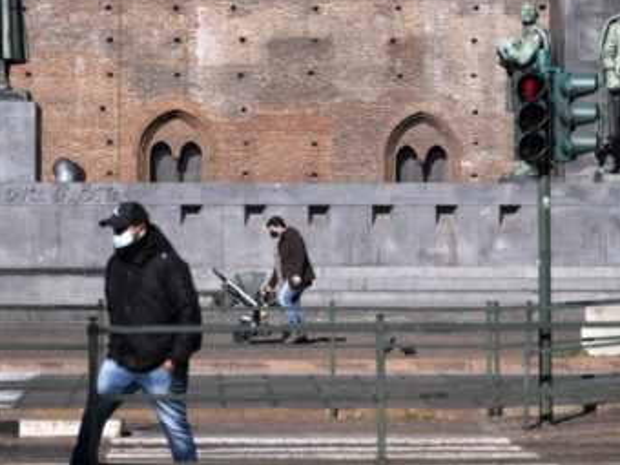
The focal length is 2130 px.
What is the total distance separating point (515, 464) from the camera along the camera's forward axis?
13.6 meters

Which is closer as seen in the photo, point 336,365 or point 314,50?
point 336,365

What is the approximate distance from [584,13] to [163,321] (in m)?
20.5

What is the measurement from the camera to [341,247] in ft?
91.9

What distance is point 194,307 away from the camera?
12140 mm

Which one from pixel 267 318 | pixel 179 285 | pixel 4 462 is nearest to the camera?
pixel 179 285

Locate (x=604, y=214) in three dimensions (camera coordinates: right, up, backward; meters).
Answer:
(3.92, 0.24, -28.35)

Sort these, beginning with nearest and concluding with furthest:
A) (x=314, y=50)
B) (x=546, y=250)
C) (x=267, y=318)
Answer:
(x=546, y=250) < (x=267, y=318) < (x=314, y=50)

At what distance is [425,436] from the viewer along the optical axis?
636 inches

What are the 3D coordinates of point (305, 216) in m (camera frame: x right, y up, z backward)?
(-0.06, 0.22, -27.96)

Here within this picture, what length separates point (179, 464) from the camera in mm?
11266

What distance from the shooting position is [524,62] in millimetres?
30236

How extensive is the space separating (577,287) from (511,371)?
7476mm

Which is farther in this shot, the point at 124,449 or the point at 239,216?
the point at 239,216

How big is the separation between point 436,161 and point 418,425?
2496 centimetres

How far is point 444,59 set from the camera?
136 ft

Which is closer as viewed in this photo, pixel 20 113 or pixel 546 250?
pixel 546 250

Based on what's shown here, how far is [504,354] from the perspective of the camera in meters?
20.2

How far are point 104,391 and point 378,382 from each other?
1625 mm

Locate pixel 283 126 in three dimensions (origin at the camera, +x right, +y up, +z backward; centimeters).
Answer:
(-51, 205, -4125)

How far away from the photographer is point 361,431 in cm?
1674

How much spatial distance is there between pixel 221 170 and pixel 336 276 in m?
13.9

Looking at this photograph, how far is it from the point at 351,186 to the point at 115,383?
53.2 ft
